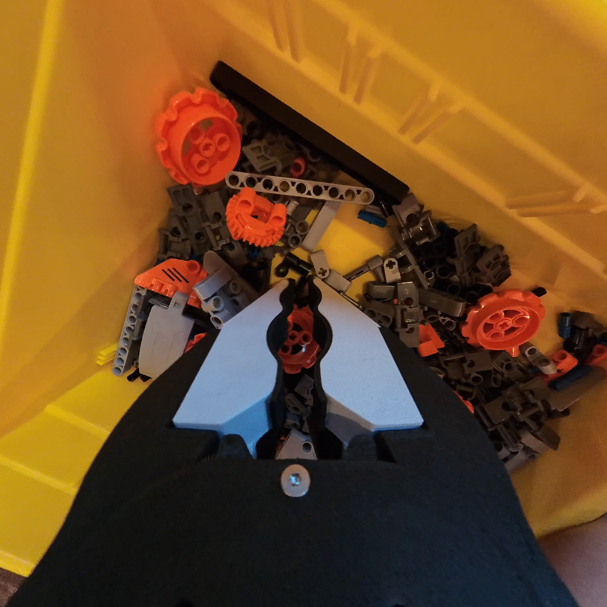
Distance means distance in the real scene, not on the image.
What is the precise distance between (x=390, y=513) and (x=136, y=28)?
14.3 centimetres

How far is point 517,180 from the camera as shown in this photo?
0.077 m

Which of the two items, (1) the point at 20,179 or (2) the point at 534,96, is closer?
(2) the point at 534,96

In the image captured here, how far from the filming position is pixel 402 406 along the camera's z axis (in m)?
0.068

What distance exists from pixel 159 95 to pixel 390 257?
0.417 ft

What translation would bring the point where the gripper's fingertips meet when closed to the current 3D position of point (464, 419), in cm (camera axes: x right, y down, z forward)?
(4.2, 4.4, -8.8)

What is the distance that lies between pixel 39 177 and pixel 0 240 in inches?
0.88

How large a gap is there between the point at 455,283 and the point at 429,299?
0.056 ft

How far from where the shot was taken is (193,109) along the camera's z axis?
0.099m

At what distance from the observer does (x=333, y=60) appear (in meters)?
0.073

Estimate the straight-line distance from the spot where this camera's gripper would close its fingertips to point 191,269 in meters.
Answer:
0.063

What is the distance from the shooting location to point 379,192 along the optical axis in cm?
12.5

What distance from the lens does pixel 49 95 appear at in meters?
0.069

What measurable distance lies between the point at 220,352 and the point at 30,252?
7.3 centimetres

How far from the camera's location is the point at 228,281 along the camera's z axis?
137mm

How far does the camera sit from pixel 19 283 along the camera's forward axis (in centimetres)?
8.9

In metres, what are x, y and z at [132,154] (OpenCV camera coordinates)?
(-0.068, -0.059, 0.101)

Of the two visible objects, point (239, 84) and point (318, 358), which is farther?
point (239, 84)

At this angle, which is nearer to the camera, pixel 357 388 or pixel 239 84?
pixel 357 388

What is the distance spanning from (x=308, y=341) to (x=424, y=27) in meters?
0.125

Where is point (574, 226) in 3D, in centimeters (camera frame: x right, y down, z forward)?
(8.8, -2.5, 8.2)

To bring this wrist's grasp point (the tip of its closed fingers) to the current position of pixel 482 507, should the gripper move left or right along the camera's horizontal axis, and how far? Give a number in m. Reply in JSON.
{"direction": "right", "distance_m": 0.036}

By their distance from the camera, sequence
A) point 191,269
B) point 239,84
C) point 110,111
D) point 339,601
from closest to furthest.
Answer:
point 339,601
point 110,111
point 239,84
point 191,269

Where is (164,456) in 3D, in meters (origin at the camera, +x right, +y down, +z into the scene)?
(-0.032, 0.035, 0.058)

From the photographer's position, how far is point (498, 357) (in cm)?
15.0

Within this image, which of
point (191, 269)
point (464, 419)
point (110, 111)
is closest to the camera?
point (464, 419)

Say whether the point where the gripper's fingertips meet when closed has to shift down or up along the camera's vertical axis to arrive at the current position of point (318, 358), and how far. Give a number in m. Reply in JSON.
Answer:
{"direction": "down", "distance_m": 0.032}
